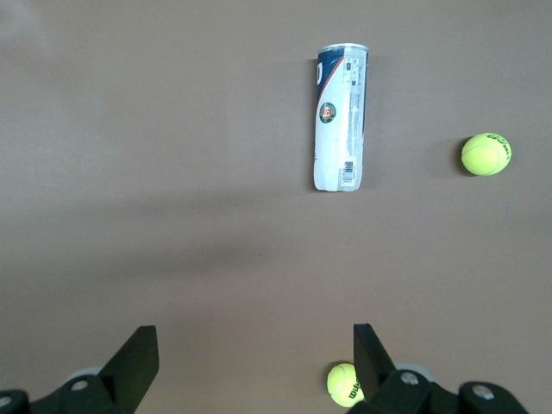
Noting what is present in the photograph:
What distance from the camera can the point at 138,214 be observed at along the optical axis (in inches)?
22.75

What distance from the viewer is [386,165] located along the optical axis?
562 millimetres

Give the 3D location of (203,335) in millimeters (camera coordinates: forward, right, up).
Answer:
(613, -138, -234)

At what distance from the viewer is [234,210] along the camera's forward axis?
576 millimetres

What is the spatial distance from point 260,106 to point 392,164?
24.1 cm

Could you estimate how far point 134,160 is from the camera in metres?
0.56

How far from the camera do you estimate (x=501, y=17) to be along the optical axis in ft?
1.72

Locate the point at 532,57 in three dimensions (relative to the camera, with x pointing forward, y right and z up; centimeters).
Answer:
(53.2, 40.9, 24.3)

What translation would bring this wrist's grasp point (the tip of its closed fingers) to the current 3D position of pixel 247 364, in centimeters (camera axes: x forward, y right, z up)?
(45.7, -4.5, -23.2)

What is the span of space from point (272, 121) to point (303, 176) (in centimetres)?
10.4

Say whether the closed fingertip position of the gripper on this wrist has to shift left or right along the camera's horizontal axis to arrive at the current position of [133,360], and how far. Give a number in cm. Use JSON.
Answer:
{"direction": "left", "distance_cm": 4.3}

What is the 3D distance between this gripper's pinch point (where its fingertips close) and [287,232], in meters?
0.42

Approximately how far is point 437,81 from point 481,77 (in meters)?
0.07

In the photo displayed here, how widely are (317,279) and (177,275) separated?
0.823 feet

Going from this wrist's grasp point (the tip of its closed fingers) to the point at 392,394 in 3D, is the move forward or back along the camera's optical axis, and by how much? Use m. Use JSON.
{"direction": "back", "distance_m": 0.067}

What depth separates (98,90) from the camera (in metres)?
0.55

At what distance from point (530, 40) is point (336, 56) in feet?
1.07

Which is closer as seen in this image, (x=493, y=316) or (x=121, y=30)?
(x=121, y=30)

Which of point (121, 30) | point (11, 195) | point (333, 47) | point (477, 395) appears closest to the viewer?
point (477, 395)

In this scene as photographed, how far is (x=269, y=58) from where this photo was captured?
537 mm

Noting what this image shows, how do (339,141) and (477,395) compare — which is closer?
(477,395)

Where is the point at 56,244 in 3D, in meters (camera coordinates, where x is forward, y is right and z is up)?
(0.587, -0.393, -0.064)

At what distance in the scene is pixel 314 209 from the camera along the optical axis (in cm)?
57.5

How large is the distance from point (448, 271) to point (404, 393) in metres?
0.56

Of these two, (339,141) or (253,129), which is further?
(253,129)

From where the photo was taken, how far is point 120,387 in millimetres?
115

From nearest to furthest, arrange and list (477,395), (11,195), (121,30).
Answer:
(477,395) < (121,30) < (11,195)
